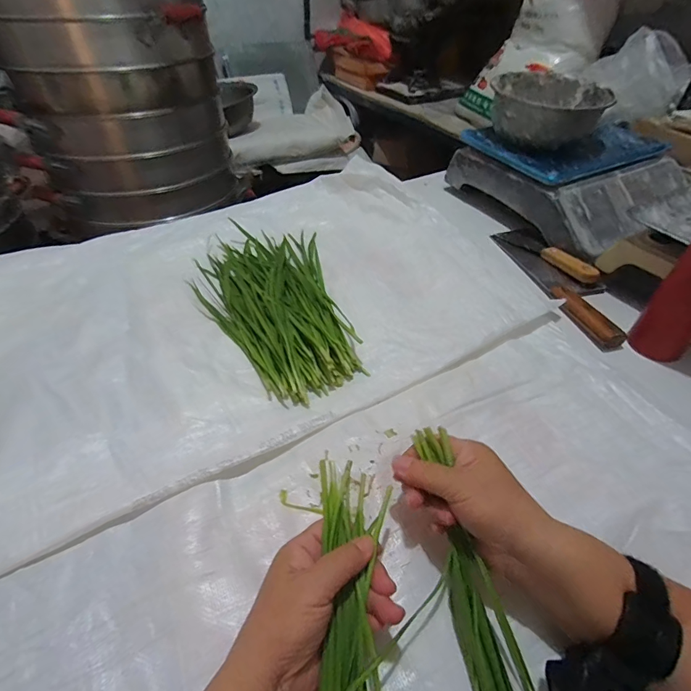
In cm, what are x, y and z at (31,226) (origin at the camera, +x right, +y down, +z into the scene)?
(-99.8, -37.7, 127.8)

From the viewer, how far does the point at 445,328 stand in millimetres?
519

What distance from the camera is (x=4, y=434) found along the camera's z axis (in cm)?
39.8

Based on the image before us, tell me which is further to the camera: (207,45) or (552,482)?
(207,45)

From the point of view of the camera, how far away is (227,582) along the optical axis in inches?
12.65

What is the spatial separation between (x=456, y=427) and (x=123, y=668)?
0.34 metres

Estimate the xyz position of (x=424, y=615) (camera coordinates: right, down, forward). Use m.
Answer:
(0.060, 0.207, 0.308)

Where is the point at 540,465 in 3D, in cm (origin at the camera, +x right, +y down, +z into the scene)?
(19.3, 11.9, 39.8)

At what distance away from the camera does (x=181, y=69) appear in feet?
3.42

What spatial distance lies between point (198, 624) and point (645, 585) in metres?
0.32

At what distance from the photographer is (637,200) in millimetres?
703

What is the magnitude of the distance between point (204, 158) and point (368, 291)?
3.012 ft

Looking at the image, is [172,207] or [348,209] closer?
[348,209]

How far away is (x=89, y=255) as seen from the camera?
0.65m

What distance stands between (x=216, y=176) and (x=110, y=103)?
330mm

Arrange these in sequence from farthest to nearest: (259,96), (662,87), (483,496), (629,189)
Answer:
(259,96) → (662,87) → (629,189) → (483,496)

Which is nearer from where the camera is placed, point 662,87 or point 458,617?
point 458,617

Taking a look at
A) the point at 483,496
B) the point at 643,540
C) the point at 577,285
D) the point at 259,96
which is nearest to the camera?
the point at 483,496

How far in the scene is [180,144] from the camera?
3.748 feet

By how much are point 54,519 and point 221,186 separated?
46.48 inches

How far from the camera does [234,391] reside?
1.482 ft

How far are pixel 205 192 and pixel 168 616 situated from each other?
1240 mm

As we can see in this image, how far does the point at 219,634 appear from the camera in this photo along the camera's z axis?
0.29 metres
